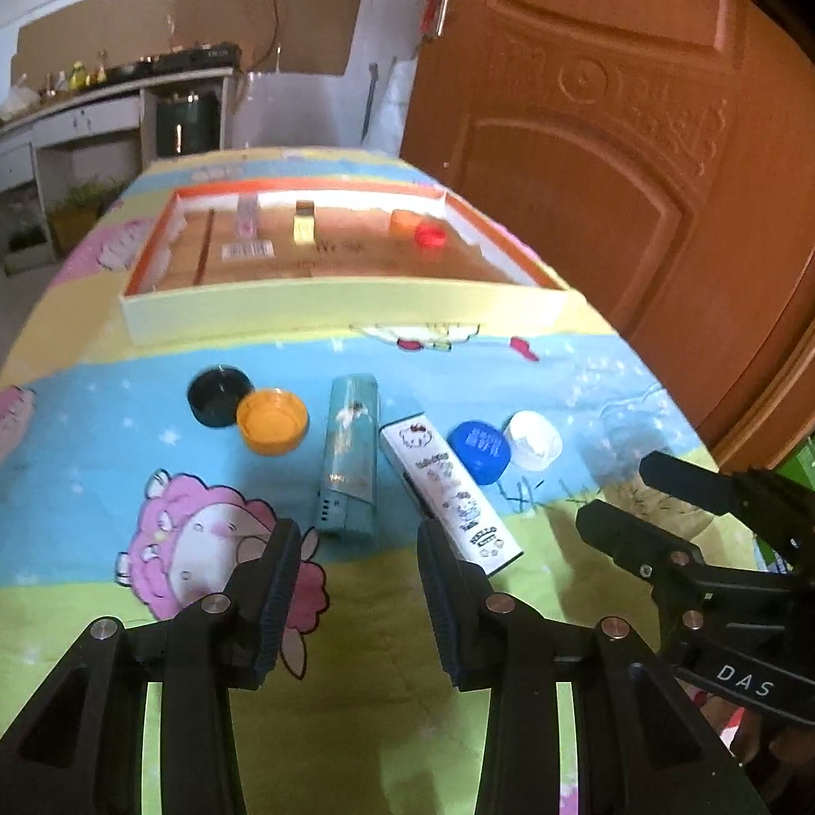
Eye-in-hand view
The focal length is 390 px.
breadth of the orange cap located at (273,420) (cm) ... 3
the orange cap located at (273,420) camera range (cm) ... 16
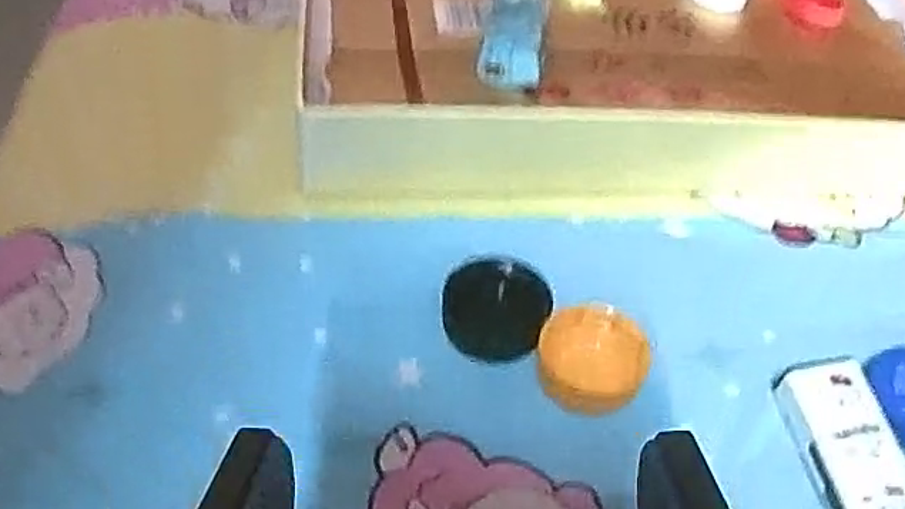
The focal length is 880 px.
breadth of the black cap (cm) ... 3
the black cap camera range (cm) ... 24
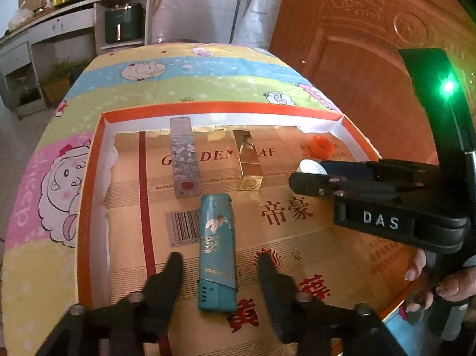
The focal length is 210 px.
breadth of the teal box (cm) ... 2
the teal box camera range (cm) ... 11
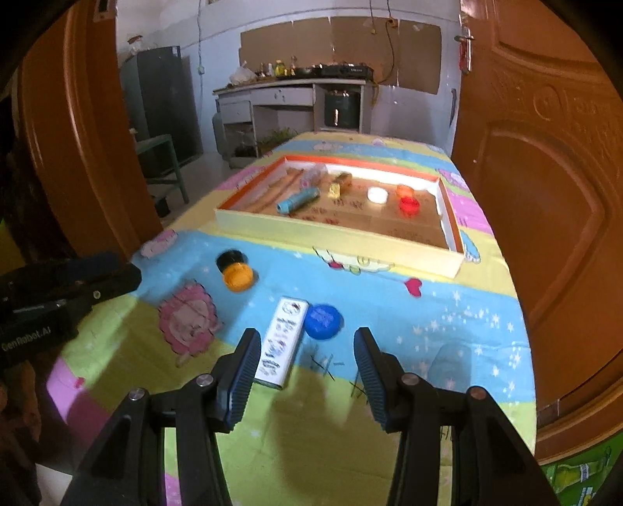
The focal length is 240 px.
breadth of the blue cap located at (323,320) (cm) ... 3
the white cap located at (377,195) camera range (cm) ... 34
